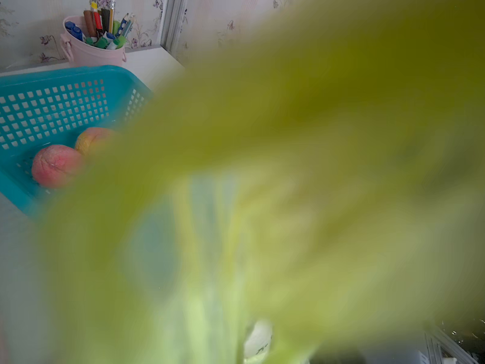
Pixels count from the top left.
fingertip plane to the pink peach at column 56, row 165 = 9 in
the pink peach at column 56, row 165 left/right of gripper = Left
